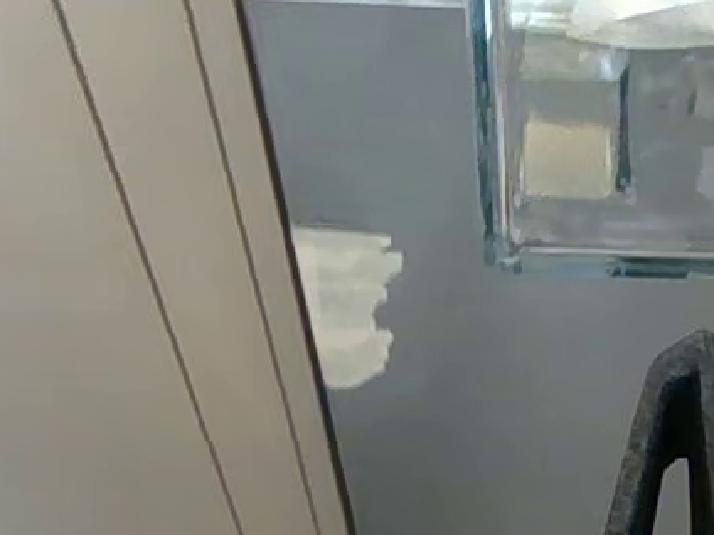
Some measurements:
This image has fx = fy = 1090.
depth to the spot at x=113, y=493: 65.1 centimeters
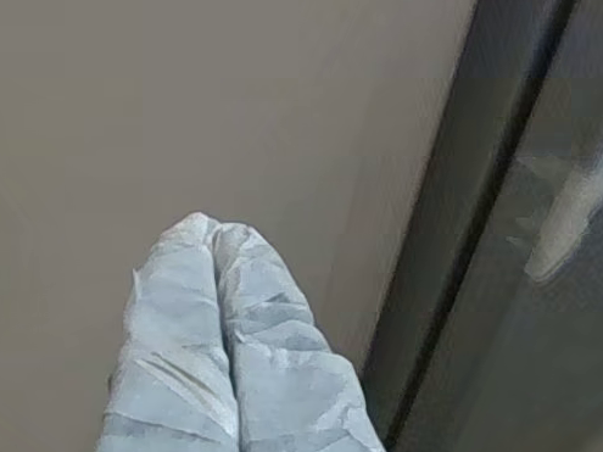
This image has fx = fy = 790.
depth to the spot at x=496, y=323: 61.1 centimeters
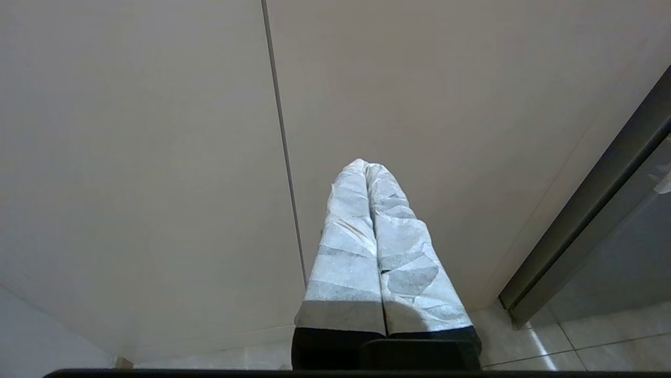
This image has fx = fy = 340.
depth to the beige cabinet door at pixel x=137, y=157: 49.0 centimeters
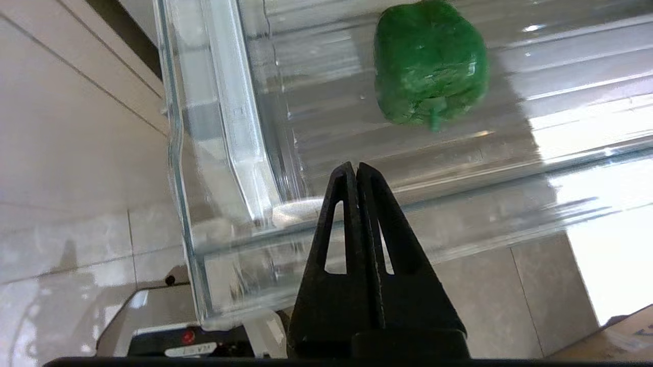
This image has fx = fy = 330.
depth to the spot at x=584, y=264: 99.6 centimeters
